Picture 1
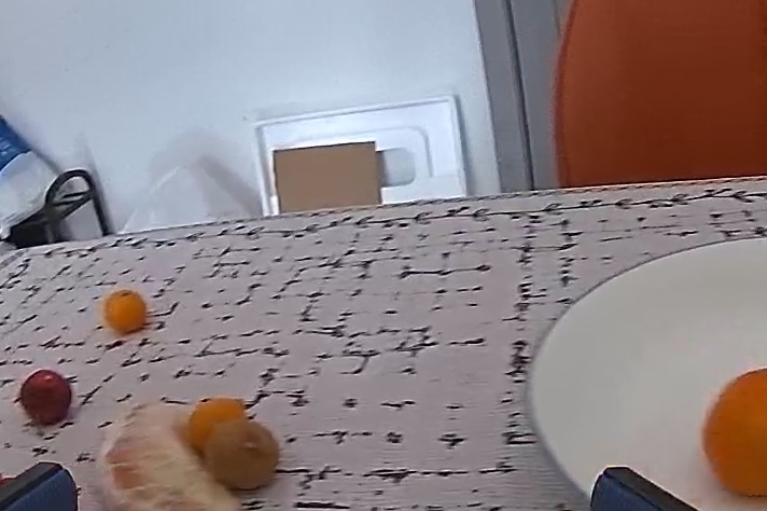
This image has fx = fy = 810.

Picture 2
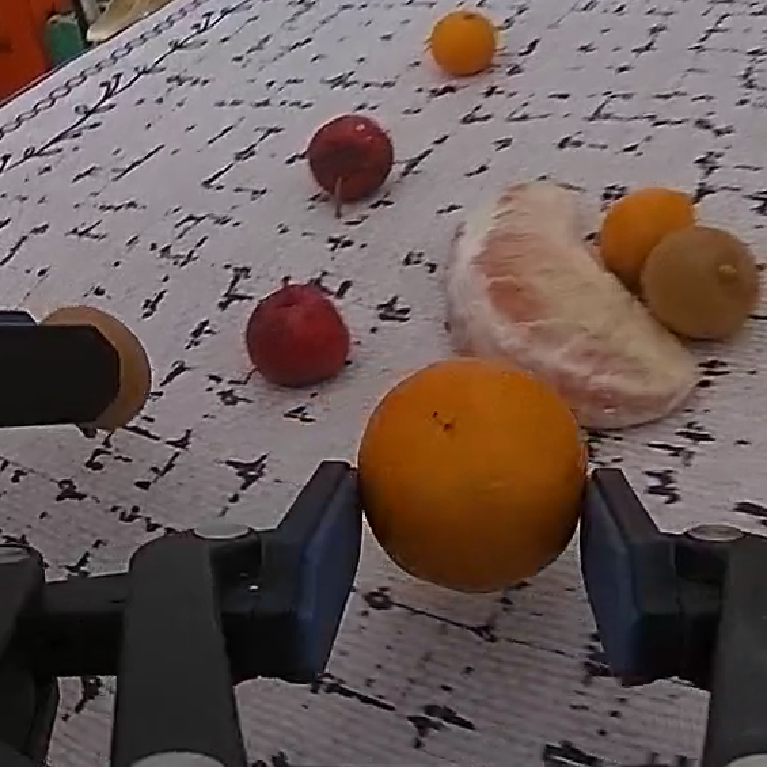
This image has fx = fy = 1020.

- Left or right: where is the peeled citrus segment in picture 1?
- Left.
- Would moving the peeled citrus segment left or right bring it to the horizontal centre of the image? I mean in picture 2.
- Left.
